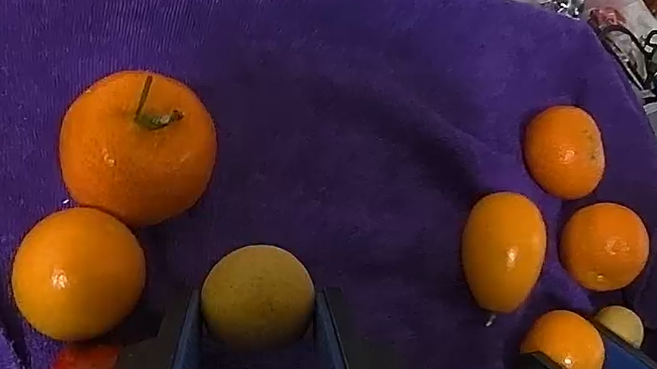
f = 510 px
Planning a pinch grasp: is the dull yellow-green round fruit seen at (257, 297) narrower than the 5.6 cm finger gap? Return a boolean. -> true
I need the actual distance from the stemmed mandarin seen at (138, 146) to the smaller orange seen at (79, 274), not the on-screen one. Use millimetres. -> ~34 mm
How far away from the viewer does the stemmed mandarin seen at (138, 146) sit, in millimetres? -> ~118 mm
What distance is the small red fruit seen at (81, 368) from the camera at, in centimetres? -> ~10.8 cm
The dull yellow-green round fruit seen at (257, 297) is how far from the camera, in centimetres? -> ~11.0 cm
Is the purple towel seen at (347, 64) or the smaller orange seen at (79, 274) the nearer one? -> the smaller orange
